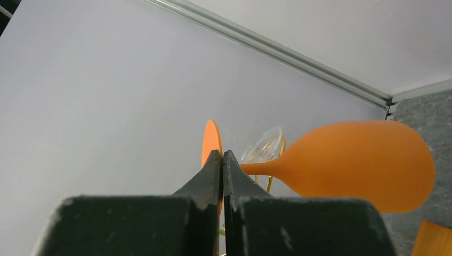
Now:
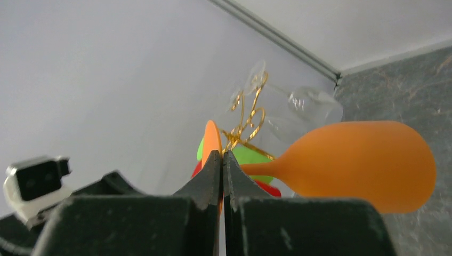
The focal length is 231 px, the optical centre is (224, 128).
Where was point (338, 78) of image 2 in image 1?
[390, 104]
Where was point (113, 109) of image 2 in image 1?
[109, 171]
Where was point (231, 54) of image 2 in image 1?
[245, 90]
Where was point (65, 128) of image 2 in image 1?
[56, 198]
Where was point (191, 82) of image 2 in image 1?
[199, 130]
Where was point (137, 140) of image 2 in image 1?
hidden
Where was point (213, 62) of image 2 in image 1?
[224, 103]
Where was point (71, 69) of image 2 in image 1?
[61, 130]
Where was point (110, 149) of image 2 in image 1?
hidden
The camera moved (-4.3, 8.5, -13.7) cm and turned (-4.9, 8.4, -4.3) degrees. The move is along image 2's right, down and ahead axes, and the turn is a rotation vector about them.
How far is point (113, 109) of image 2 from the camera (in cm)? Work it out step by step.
Same point in image 1: (109, 171)
Lens distortion: small
With the camera's turn undone = (109, 171) rotated by (4.9, -8.4, 4.3) degrees = (62, 143)
Shift in x = 62 − 113 = -51 px
Pixels from centre = 62 − 224 = -162 px
Depth = (focal length × move right − pixels from centre × move ahead) / shift = (231 × (-4.3) − (-162) × (-13.7)) / (-51) = (-993.3 − 2219.4) / (-51) = -3212.7 / (-51) = 63.0 cm
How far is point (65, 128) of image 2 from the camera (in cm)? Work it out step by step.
Same point in image 1: (56, 198)
Lens distortion: small
With the camera's turn undone = (56, 198) rotated by (4.9, -8.4, 4.3) degrees = (-3, 169)
Shift in x = -3 − 65 = -68 px
Pixels from centre = -3 − 224 = -227 px
Depth = (focal length × move right − pixels from centre × move ahead) / shift = (231 × (-4.3) − (-227) × (-13.7)) / (-68) = (-993.3 − 3109.9) / (-68) = -4103.2 / (-68) = 60.3 cm
